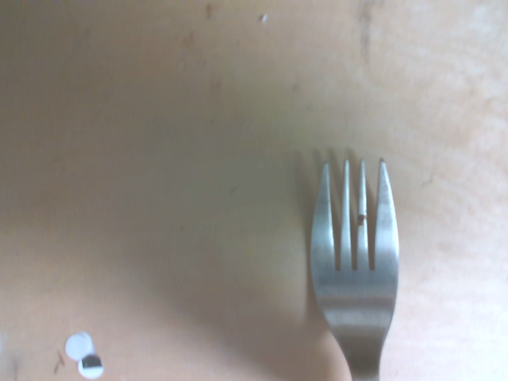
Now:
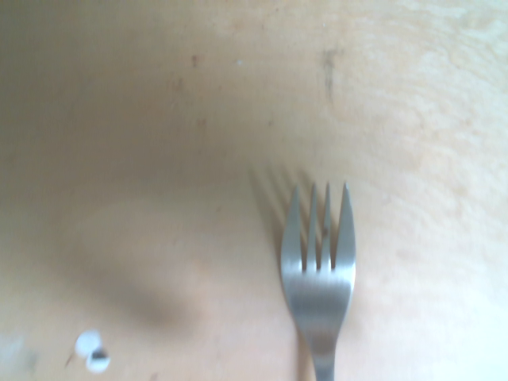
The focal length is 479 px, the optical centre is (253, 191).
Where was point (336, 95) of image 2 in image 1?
[372, 55]
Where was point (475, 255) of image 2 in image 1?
out of view
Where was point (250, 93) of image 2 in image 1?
[270, 51]
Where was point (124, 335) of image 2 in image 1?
[119, 338]
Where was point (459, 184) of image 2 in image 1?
out of view
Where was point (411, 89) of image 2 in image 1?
[461, 49]
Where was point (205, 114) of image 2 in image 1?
[217, 76]
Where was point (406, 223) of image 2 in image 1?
[451, 208]
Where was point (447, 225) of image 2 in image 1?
[497, 210]
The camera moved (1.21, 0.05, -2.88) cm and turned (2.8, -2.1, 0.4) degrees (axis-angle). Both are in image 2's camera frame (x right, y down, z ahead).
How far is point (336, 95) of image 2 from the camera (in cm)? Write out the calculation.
Same point in image 1: (372, 55)
Lens distortion: small
With the camera's turn undone = (372, 55) rotated by (-2.8, 2.1, -0.4) degrees = (388, 78)
Disparity in x = 388 - 336 = 52 px
Pixels from centre = 388 - 253 = 135 px
Depth = (focal length * move right - pixels from centre * move ahead) / disparity = (479 * 1.21 - 135 * (-2.88)) / 52 = (579.59 - (-388.8)) / 52 = 968.39 / 52 = 18.6 cm
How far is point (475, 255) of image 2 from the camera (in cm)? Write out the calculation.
Same point in image 1: out of view, so can't triangulate
Depth by eye ~ 18.5 cm
